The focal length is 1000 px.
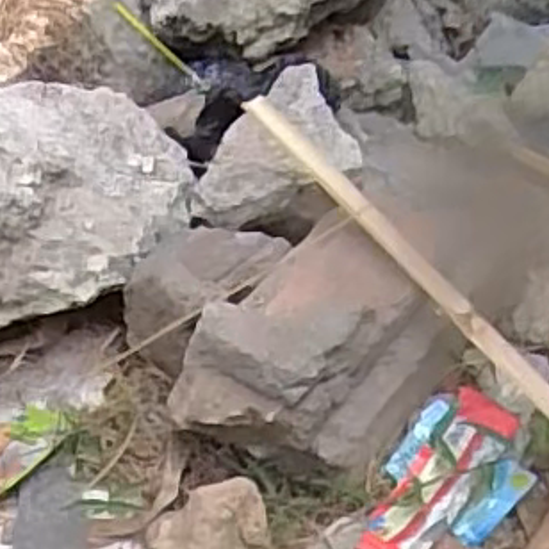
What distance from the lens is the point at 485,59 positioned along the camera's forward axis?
1320 mm

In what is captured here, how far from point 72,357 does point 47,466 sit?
13.4cm

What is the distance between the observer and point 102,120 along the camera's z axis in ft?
3.289

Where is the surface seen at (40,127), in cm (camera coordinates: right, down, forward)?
(-22.7, -14.3, 94.6)

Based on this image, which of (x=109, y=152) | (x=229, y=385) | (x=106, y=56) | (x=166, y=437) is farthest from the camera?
(x=106, y=56)

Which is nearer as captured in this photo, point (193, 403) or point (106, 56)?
point (193, 403)

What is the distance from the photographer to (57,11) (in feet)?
3.822

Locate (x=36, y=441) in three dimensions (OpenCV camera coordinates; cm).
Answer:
(-20.9, 14.6, 86.2)

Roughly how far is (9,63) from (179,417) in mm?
539

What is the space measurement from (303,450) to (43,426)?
0.236 meters

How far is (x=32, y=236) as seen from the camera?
2.820 feet

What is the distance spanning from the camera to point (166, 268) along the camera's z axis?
34.50 inches

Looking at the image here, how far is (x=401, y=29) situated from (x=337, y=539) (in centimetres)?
75.6

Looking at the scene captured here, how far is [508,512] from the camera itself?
0.864 m

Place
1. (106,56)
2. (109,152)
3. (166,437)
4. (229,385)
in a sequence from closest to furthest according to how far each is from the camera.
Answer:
1. (229,385)
2. (166,437)
3. (109,152)
4. (106,56)

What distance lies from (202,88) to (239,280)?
13.80 inches

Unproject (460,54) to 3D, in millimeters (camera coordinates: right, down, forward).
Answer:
(247, -293, 1344)

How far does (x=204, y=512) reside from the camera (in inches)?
31.71

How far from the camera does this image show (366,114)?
1224mm

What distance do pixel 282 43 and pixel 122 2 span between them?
20.2 cm

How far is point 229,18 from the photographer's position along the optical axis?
3.662ft

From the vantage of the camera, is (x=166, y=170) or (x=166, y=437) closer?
(x=166, y=437)

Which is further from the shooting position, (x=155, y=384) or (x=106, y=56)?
(x=106, y=56)
